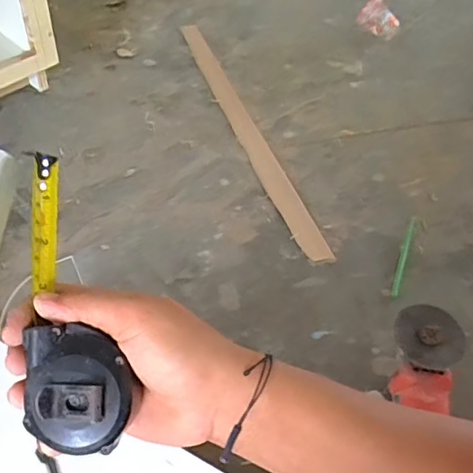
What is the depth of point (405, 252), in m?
0.875
